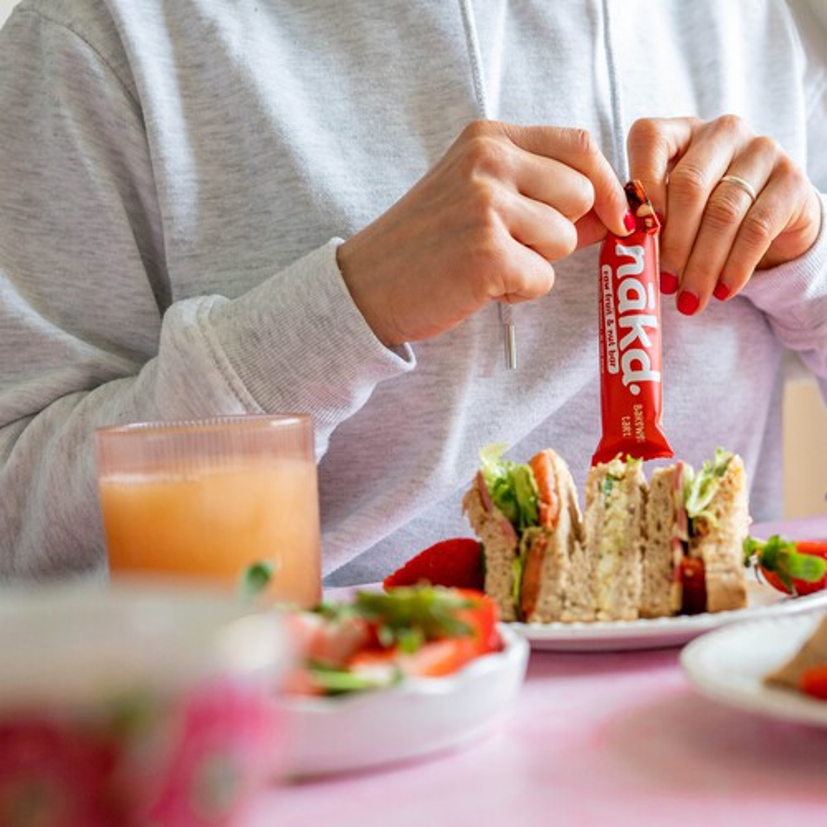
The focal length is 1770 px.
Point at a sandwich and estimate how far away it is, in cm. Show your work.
Location: (531, 538)
Opposite edges: (501, 445), (558, 621)
Span in the image = sqrt((558 - 501)**2 + (621 - 445)**2) = 185 px
True span ~ 7.0 cm
Depth = focal length * true span / span in the image = 1770 * 7.0 / 185 = 67.0 cm
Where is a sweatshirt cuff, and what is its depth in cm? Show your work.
Location: (305, 341)
Opposite edges: (220, 301), (392, 377)
Span in the image = sqrt((392 - 220)**2 + (377 - 301)**2) = 188 px
True span ~ 8.6 cm
Depth = focal length * true span / span in the image = 1770 * 8.6 / 188 = 81.0 cm
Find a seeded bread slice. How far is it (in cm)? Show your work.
Location: (564, 558)
Opposite edges: (561, 457), (566, 622)
Span in the image = sqrt((566 - 561)**2 + (622 - 457)**2) = 165 px
True span ~ 6.2 cm
Depth = focal length * true span / span in the image = 1770 * 6.2 / 165 = 66.5 cm
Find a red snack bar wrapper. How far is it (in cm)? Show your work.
Location: (632, 339)
Opposite edges: (629, 455), (632, 181)
Span in the image = sqrt((632 - 629)**2 + (455 - 181)**2) = 274 px
True span ~ 13.0 cm
Depth = focal length * true span / span in the image = 1770 * 13.0 / 274 = 84.0 cm
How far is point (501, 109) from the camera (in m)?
1.002
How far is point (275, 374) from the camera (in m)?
0.807
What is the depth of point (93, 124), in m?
0.961
